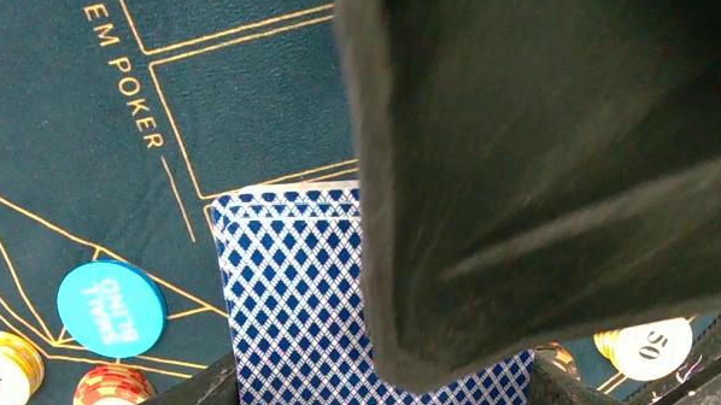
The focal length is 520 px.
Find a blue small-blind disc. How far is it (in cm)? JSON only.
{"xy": [111, 301], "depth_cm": 24.7}
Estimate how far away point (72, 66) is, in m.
0.210
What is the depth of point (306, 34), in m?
0.214
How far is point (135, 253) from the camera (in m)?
0.245
